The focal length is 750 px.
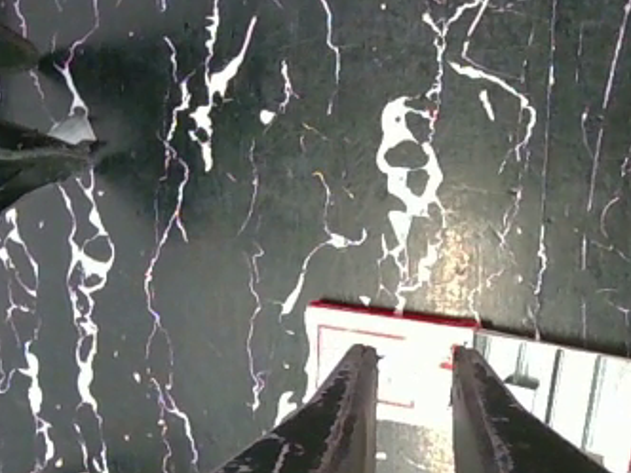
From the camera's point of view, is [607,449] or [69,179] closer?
[607,449]

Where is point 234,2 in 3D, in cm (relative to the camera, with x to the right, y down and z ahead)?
(-3.1, -9.3, 31.0)

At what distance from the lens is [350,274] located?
292 mm

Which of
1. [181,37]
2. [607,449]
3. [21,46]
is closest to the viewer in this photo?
[607,449]

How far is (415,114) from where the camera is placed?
275 millimetres

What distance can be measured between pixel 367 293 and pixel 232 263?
0.205ft

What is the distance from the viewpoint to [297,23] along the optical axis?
0.296 metres

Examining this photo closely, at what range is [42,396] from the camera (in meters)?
0.377

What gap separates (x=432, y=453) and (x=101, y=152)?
0.195m

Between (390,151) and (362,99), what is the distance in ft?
0.074

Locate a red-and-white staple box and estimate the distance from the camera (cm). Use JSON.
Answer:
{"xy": [559, 392], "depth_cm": 24.9}

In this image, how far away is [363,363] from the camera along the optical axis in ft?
0.465

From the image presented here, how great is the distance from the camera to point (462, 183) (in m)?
0.268

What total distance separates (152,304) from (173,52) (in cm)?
10.9

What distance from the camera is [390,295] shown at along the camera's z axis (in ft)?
0.931

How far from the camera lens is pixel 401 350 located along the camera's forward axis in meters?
0.271

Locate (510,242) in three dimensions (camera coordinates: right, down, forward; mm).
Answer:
(70, 2, 260)

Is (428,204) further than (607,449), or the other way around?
(428,204)
